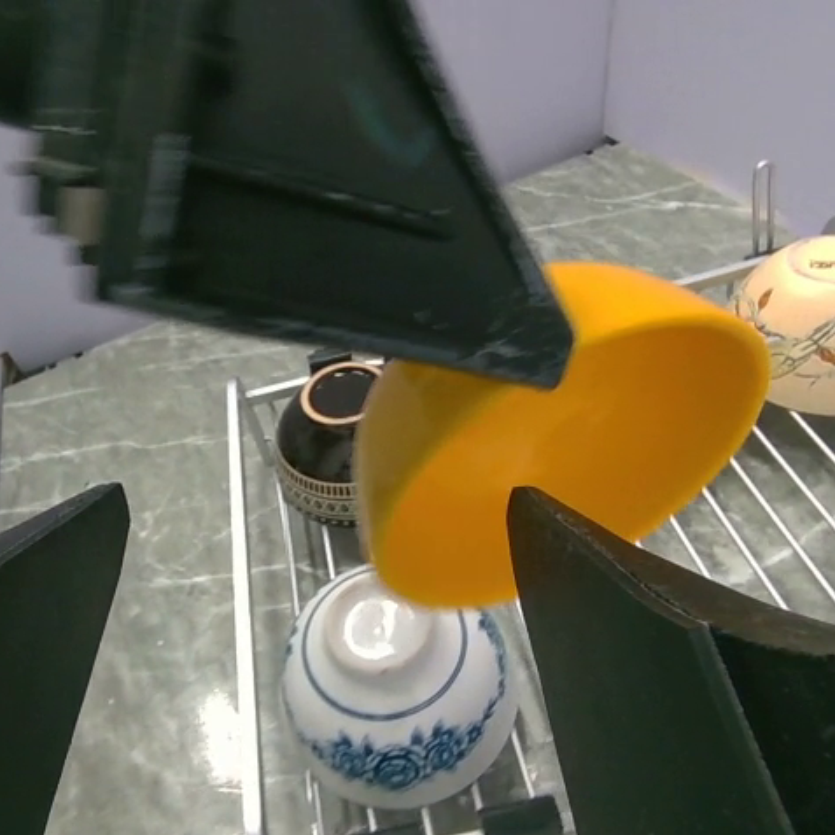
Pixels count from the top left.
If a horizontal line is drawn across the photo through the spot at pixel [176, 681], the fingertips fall above it.
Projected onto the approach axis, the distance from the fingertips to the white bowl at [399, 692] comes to 0.6 inches.
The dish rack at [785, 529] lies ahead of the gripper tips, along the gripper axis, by 4.8 inches.
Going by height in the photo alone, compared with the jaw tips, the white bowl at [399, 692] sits lower.
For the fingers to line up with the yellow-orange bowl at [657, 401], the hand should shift 3.6 inches right.
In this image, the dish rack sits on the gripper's right.
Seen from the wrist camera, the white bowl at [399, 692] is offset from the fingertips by 1.2 inches right.
